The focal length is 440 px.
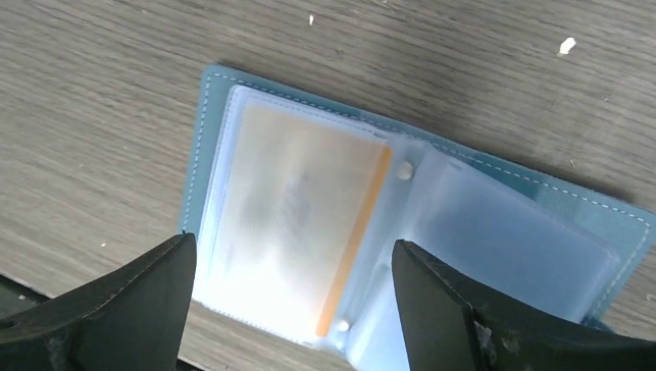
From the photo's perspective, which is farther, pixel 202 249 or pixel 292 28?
pixel 202 249

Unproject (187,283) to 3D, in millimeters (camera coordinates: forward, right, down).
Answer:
(140, -46, 32)

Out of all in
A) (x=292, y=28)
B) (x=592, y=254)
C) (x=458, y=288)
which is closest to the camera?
(x=458, y=288)

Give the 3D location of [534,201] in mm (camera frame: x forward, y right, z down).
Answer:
(151, 68, 5)

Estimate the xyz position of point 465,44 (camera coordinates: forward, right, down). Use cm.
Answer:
(14.6, 4.4, -4.5)

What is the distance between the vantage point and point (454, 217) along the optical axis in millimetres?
144

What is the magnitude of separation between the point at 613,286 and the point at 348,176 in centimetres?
9.9

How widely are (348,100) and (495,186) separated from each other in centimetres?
5.7

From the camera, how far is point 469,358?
8.4 cm

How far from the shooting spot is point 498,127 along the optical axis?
0.499 feet

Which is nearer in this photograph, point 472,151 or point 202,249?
point 472,151

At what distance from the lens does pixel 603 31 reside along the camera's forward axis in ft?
0.45

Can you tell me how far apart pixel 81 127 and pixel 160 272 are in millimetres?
106

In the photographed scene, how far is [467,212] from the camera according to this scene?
141 mm

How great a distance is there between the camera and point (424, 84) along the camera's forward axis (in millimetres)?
152

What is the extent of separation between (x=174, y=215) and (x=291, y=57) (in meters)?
0.09

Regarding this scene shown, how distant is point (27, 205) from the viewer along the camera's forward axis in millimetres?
204

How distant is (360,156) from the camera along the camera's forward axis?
0.509 ft

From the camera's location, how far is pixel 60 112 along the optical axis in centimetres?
18.3

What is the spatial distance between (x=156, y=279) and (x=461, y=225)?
0.305 feet

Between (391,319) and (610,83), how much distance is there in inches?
4.21

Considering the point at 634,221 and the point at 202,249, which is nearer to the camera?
the point at 634,221

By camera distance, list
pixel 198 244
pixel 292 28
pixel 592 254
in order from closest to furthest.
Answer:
1. pixel 592 254
2. pixel 292 28
3. pixel 198 244
